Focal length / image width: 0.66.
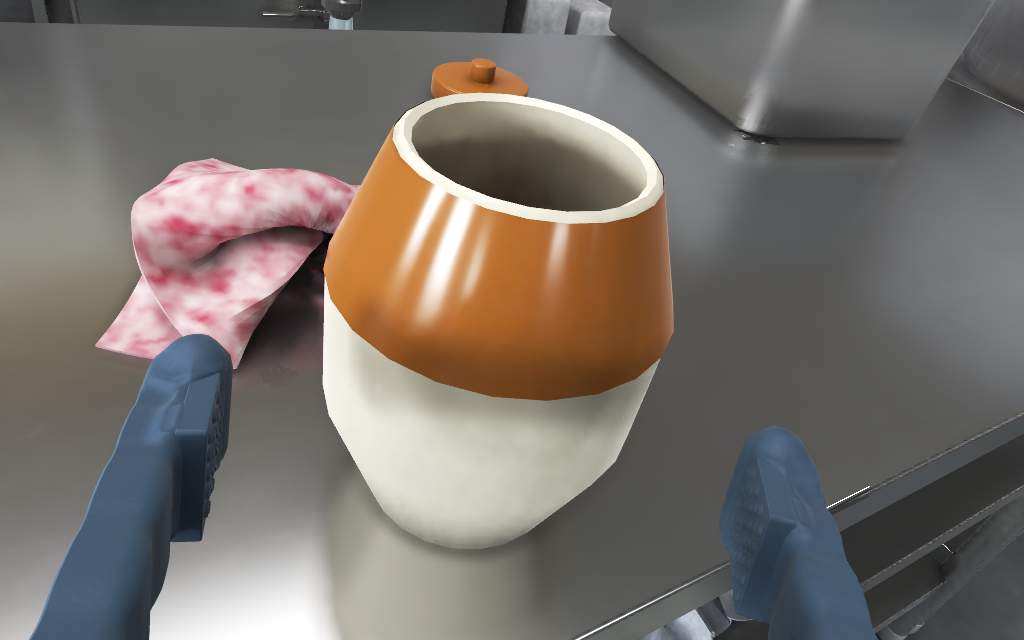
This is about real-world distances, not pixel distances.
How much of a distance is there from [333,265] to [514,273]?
0.209ft

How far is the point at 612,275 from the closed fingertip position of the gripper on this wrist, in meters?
0.054

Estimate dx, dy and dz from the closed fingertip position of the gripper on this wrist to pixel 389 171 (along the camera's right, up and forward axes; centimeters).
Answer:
(-2.8, 7.0, 1.4)

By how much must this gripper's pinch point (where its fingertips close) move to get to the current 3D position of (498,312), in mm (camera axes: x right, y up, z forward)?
(3, 32, 4)

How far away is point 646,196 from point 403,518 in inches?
5.65

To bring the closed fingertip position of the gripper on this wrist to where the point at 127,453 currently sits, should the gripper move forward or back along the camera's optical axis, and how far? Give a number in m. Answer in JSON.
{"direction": "back", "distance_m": 0.052}

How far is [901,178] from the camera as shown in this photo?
656mm

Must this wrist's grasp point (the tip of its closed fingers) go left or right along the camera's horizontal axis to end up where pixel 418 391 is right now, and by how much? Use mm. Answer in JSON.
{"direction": "left", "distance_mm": 20}

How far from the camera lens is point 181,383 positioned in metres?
0.145

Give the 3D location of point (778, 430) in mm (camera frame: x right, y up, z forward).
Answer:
(64, -27, 166)

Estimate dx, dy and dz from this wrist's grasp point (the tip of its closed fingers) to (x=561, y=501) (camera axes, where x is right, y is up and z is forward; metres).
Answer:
(0.023, -0.031, 0.056)

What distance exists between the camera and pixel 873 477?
13.05 inches

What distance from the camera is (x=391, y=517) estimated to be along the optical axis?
26.3 cm

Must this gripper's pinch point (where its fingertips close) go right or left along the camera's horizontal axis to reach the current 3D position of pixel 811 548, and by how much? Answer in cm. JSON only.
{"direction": "right", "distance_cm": 6.4}

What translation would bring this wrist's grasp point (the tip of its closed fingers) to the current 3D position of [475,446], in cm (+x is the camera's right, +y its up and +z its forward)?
(-0.4, -0.7, 2.3)

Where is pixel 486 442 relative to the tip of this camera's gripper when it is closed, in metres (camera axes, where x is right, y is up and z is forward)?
(-0.001, -0.005, 0.022)

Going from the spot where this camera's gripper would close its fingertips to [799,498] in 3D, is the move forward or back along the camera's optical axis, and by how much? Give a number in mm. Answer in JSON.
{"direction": "back", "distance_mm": 26}

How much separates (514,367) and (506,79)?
1.613ft

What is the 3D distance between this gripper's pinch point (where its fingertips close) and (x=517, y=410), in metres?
0.017

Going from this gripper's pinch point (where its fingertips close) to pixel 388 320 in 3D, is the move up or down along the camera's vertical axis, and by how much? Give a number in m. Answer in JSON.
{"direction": "up", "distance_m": 0.029}
